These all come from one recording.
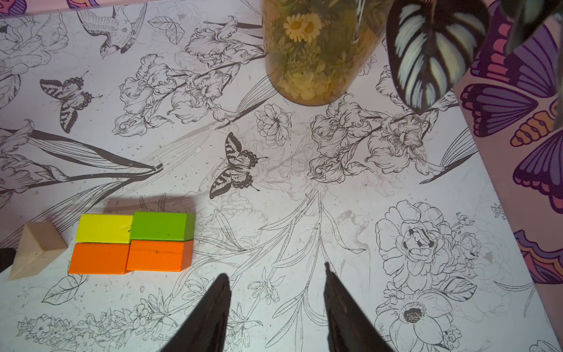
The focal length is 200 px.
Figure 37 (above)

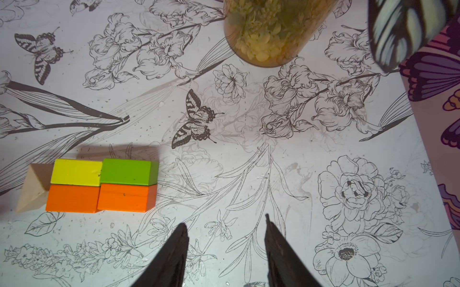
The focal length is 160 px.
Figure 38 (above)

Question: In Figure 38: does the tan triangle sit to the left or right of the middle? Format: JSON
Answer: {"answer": "left"}

